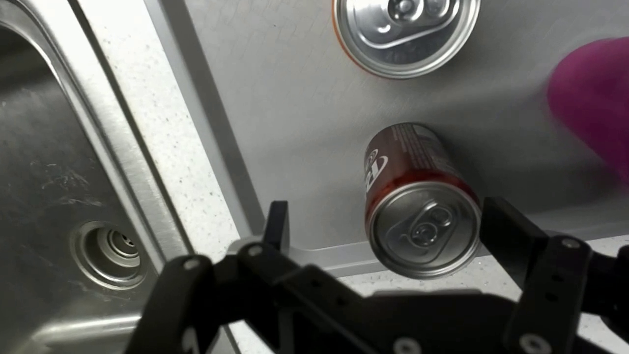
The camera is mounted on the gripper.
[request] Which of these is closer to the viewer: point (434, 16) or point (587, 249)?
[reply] Point (587, 249)
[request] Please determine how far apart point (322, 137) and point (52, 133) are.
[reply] 37.5 cm
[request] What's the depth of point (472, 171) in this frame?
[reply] 26.4 cm
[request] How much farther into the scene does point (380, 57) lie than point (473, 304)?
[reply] 5.5 cm
